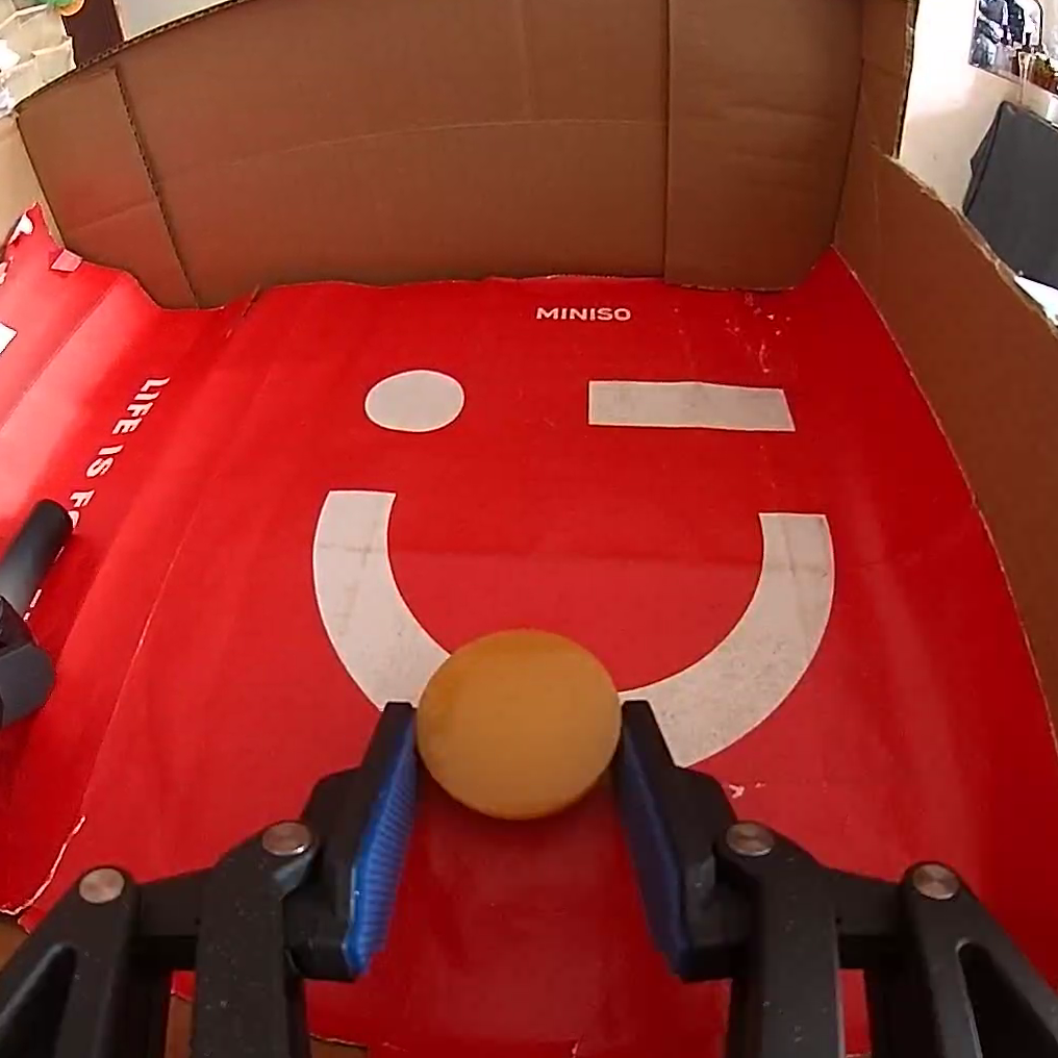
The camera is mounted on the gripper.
3D distance between the orange ball located at (519, 727) and the red sheet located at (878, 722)	3.1 inches
the orange ball breadth	1.5 inches
the orange ball z distance from camera	4.4 inches
